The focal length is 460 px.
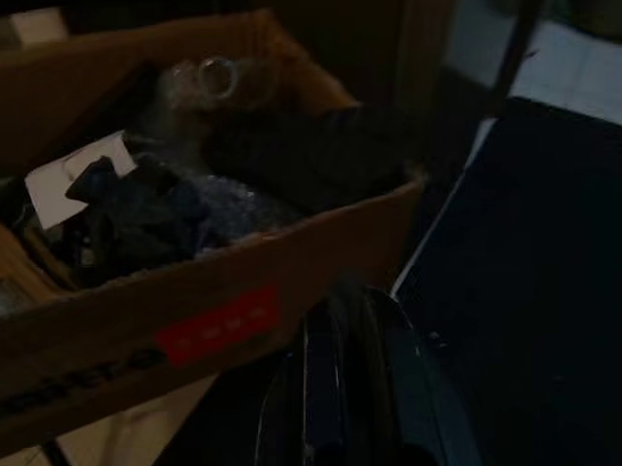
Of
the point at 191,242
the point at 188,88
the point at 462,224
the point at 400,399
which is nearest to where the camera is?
the point at 400,399

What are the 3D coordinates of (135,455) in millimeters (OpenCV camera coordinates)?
(-282, 358, 736)

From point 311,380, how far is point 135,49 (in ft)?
1.571

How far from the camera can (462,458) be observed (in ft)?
0.215

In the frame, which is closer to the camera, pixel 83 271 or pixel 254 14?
pixel 83 271

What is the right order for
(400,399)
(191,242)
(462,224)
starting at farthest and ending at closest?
1. (462,224)
2. (191,242)
3. (400,399)

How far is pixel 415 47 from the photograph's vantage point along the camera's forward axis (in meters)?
0.552

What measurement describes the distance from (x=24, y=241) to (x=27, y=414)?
14.3 cm

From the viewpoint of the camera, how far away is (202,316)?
1.024 feet

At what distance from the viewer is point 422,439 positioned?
6.7 centimetres

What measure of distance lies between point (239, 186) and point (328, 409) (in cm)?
32.5

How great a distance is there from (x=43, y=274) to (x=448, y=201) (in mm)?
821

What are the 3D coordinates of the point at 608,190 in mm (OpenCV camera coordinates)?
(632, -90, 980)

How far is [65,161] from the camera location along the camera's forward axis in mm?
382

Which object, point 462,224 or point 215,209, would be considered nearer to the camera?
point 215,209

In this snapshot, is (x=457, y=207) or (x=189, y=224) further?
(x=457, y=207)

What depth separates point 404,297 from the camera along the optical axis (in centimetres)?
86.3

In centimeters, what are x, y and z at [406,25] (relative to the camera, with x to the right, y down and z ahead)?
(10.4, -22.5, 50.9)

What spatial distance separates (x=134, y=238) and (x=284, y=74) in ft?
0.817

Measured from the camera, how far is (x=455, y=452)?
66mm

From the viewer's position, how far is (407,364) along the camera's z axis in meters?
0.076

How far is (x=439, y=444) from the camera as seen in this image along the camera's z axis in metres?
0.066

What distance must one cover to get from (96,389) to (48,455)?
21.66 inches
